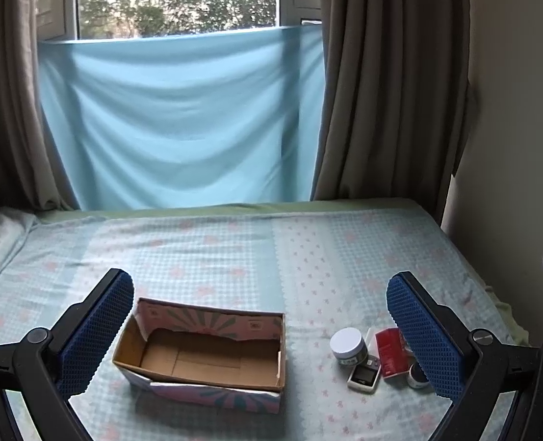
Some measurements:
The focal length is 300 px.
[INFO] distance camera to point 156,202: 130 centimeters
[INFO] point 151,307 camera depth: 61 centimeters
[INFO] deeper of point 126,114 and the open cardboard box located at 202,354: Point 126,114
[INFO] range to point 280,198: 136 centimeters
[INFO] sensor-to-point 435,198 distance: 112 centimeters
